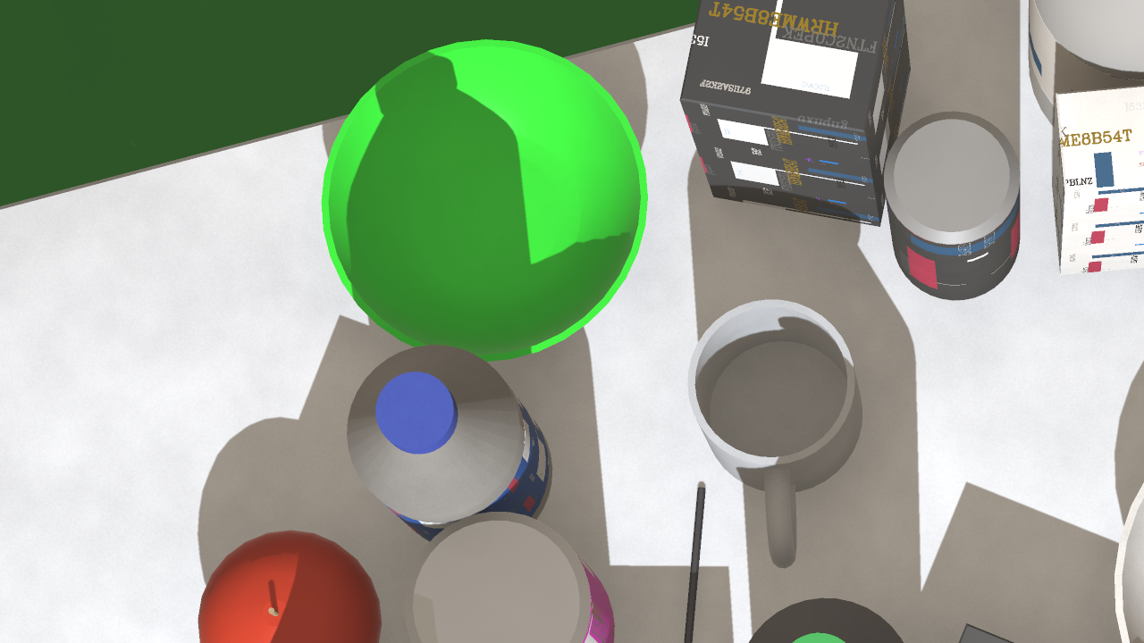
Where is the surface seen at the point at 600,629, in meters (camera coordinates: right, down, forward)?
(0.011, 0.124, 1.728)

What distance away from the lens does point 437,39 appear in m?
2.68

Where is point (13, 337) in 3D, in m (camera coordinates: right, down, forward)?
(-0.238, 0.007, 1.839)

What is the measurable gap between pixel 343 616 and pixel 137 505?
0.13 m

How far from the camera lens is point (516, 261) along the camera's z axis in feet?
5.97

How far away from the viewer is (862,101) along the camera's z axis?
5.337ft

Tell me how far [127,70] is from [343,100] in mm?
139

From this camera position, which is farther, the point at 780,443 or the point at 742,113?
the point at 780,443

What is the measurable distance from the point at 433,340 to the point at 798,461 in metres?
0.17

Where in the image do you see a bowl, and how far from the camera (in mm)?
(484, 199), 1824 mm

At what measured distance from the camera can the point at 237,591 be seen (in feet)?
5.72

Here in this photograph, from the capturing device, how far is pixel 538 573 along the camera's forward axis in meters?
1.69

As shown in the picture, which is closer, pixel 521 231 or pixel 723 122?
pixel 723 122

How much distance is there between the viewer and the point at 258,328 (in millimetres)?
1829

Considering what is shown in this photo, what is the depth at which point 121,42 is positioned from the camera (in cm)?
270.4

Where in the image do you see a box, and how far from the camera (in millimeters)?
[798, 102], 1629 millimeters

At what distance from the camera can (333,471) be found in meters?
1.81

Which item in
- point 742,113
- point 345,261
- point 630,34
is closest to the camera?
point 742,113

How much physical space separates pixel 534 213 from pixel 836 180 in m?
0.15
